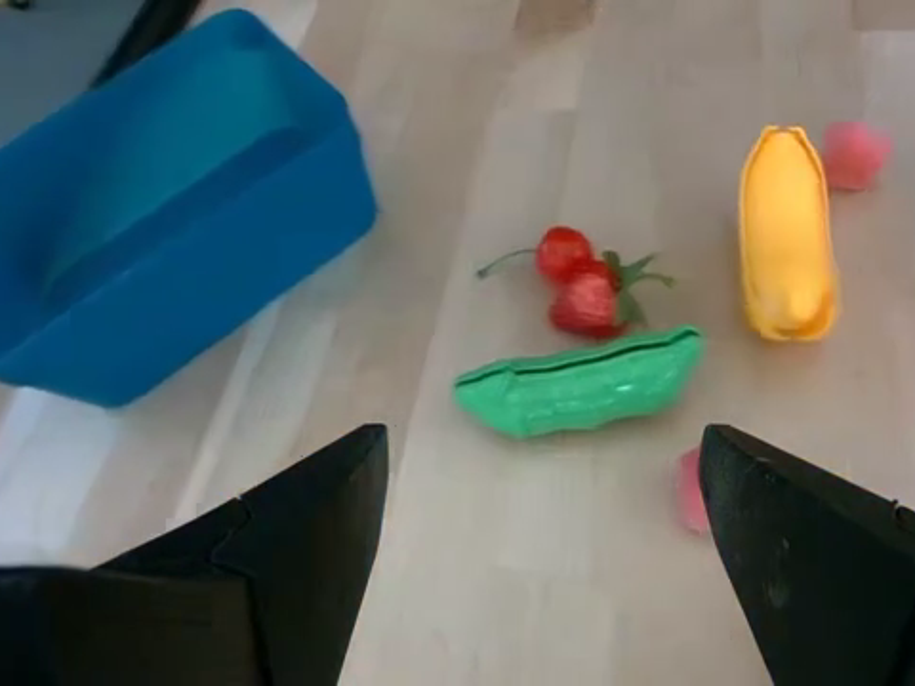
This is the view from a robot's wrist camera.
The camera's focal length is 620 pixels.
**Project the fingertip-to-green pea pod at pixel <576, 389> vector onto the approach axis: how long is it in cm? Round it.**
11 cm

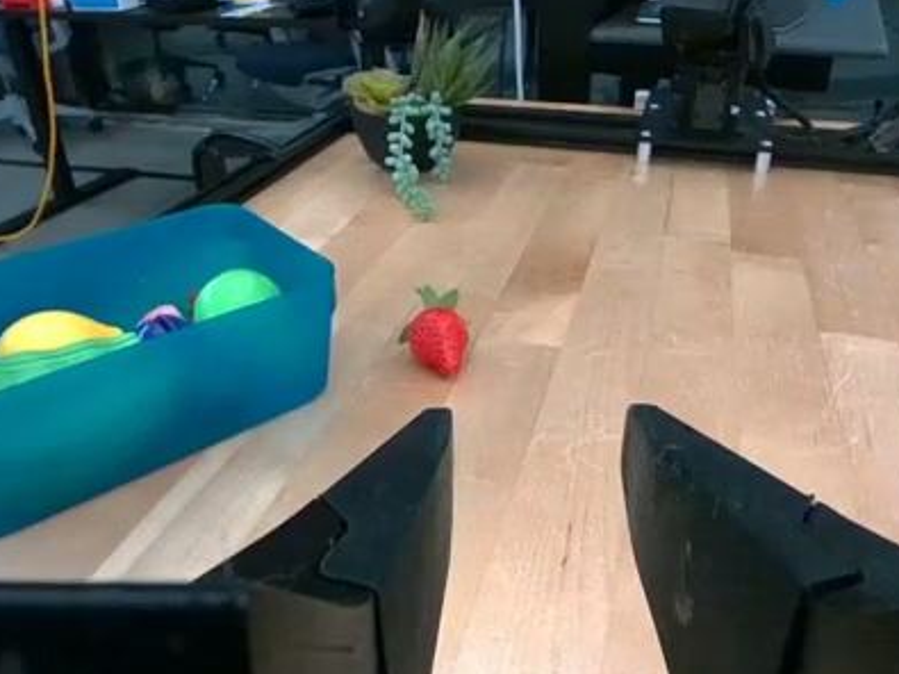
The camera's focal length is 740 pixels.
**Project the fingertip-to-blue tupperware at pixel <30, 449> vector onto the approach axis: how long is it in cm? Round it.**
15 cm

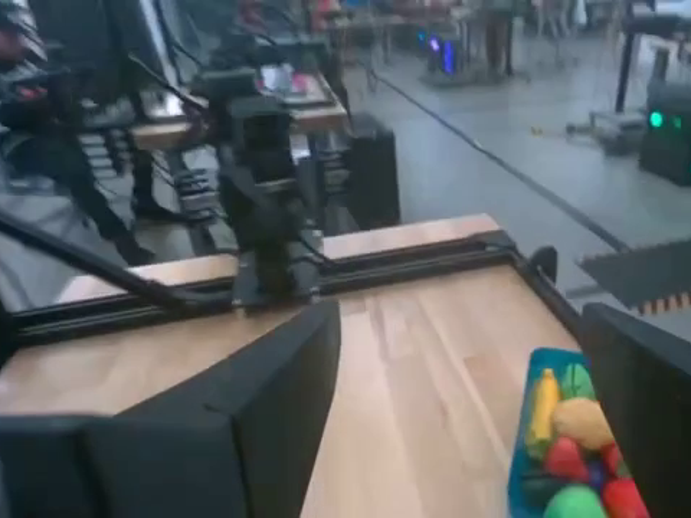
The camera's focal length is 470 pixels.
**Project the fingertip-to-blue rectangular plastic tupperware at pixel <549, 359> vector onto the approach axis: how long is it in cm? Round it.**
31 cm

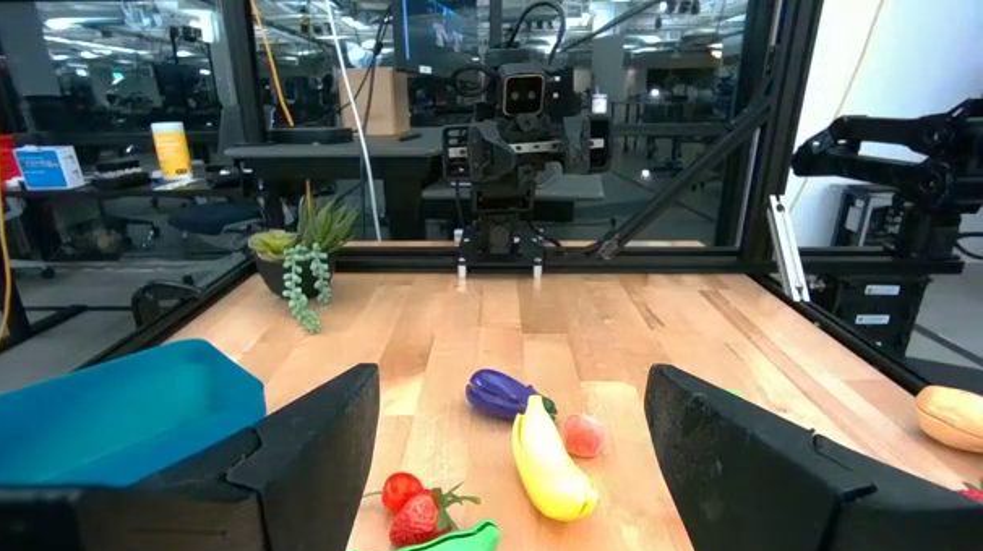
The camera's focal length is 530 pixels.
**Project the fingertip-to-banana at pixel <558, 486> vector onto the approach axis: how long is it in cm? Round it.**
14 cm

